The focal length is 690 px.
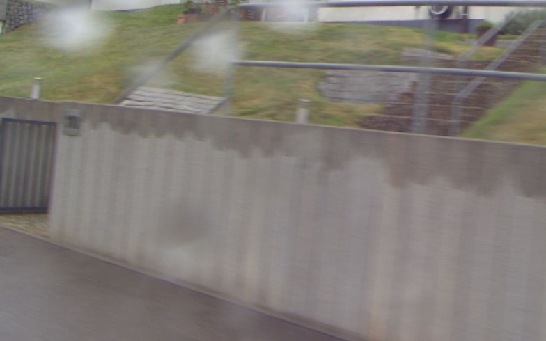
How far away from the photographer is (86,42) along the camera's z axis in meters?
14.1

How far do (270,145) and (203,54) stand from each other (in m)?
5.61

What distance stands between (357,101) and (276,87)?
105 cm

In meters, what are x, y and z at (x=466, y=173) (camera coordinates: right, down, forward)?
(1.26, 0.02, 4.32)

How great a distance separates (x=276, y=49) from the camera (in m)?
10.6

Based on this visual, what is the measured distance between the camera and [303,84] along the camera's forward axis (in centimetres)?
875

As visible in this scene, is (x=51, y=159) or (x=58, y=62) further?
(x=58, y=62)

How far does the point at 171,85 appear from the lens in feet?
31.0

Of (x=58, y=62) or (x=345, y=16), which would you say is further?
(x=345, y=16)

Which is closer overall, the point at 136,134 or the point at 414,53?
the point at 136,134

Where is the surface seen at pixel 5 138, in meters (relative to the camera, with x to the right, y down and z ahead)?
(-2.89, -0.35, 8.17)

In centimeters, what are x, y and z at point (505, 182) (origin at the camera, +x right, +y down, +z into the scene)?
(146, 8, 414)

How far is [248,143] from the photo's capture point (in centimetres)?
556

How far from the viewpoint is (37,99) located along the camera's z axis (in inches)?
345

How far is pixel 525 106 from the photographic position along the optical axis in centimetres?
661

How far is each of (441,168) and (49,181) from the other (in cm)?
569

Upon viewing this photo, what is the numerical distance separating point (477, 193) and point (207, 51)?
728cm

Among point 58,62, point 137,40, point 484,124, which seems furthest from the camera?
point 137,40

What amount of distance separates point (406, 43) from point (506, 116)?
4.17m

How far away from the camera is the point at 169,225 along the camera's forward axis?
6148mm

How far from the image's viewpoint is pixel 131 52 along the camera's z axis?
11874 millimetres

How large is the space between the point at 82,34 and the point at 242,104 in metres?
9.48

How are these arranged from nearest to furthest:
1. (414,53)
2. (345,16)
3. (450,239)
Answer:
(450,239)
(414,53)
(345,16)
